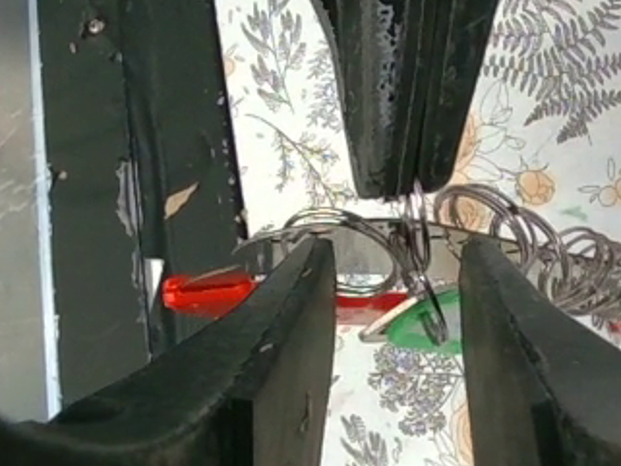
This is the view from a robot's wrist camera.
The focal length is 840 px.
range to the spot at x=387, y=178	14 cm
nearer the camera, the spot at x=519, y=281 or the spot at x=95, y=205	the spot at x=519, y=281
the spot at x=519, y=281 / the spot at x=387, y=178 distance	3 cm
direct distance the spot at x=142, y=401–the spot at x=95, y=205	44 cm
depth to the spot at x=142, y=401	8 cm
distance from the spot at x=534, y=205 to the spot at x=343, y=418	14 cm
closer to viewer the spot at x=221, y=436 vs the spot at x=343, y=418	the spot at x=221, y=436
